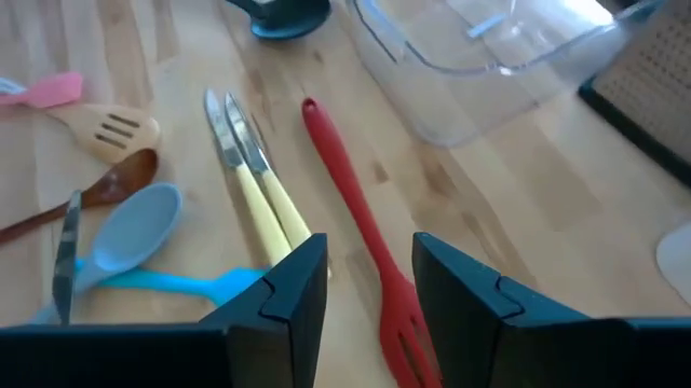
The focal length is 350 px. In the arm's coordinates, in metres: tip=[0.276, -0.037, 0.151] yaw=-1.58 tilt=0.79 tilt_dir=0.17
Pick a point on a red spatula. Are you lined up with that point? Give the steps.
Red spatula: pixel (404, 335)
Going straight down, the gripper lands at: (399, 304)
Gap right in the picture ≈ 0.002 m
Gap up in the picture ≈ -0.020 m
Picture right, in the arm's axes = (cos(yaw), sin(yaw)) = (cos(-1.58), sin(-1.58)) = (-0.009, -1.000)
Picture up, in the arm's axes = (-sin(yaw), cos(yaw)) = (1.000, -0.009)
Move = gap right × picture right + gap up × picture up = 0.002 × (-0.009, -1.000) + (-0.020) × (1.000, -0.009) = (-0.020, -0.002) m
Target = tip + move = (0.276, -0.037) + (-0.020, -0.002) = (0.256, -0.039) m
Length of the move = √((-0.020)² + (-0.002)²) = 0.02010 m
Lined up (within 0.02 m)? 0.02010 ≥ 0.02, so no
